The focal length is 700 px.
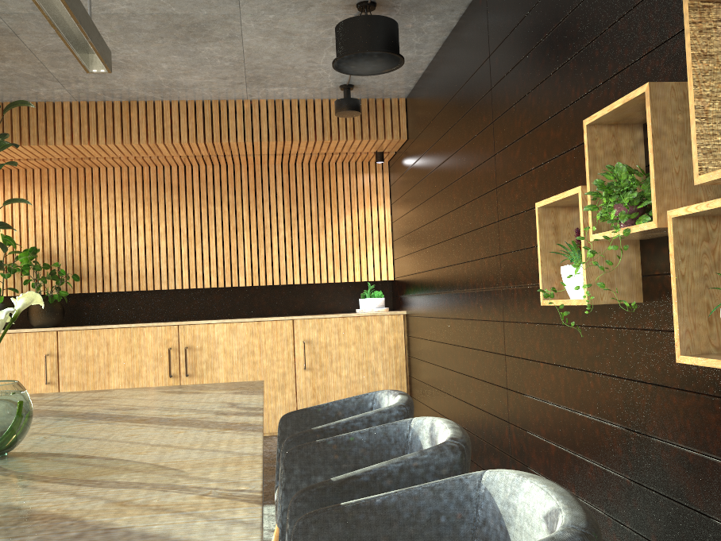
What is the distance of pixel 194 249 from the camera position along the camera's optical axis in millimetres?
8115

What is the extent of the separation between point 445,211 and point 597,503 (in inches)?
122

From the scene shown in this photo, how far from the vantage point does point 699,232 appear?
2289mm

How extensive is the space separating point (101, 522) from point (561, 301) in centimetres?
222

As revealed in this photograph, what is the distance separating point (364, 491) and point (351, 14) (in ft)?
13.1

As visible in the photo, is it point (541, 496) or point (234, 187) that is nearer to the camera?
point (541, 496)

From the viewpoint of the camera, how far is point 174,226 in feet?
26.6

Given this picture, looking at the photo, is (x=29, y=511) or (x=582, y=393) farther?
(x=582, y=393)

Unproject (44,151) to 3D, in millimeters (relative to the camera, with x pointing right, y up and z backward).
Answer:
(-3203, 1205, -7097)

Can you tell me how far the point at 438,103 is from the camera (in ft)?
19.9

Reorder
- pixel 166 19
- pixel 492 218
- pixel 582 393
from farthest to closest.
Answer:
pixel 166 19, pixel 492 218, pixel 582 393

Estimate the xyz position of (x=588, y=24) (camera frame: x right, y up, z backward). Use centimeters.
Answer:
(106, 114, -331)

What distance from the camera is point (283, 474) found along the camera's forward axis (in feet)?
8.93

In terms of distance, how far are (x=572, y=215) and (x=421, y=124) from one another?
3554 mm

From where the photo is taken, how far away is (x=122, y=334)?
737 centimetres

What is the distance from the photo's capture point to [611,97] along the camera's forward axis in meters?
3.12

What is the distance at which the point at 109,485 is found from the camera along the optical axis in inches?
72.5

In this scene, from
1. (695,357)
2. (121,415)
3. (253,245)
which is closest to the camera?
(695,357)

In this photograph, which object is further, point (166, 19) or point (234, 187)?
point (234, 187)

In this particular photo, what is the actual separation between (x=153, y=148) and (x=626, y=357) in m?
5.51

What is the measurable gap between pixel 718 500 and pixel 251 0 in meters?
4.10

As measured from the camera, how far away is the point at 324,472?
2.72 m

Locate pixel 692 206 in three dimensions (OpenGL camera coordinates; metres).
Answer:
(1.01, 0.20, -2.17)
